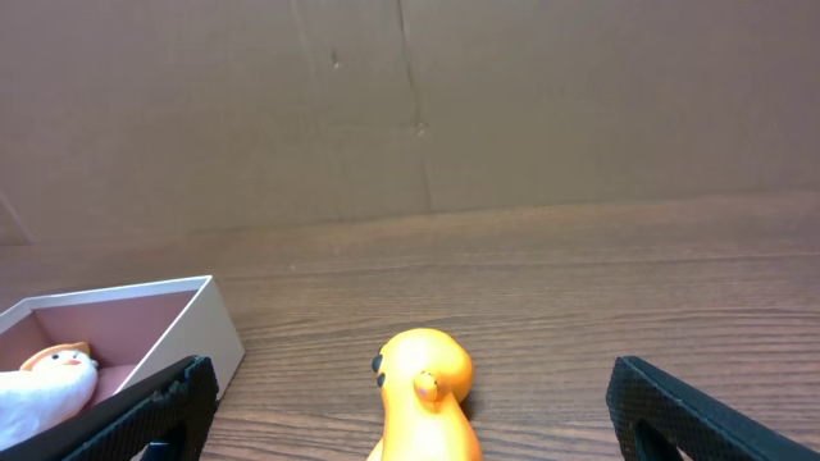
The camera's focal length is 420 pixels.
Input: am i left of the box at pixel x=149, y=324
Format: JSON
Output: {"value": false}
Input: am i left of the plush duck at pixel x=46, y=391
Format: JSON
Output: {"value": false}
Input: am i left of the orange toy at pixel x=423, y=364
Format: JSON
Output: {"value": true}
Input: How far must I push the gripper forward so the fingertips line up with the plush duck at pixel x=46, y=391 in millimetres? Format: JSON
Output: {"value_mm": 160}
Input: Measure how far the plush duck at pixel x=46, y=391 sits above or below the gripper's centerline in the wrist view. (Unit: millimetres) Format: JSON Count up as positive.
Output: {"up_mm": -171}
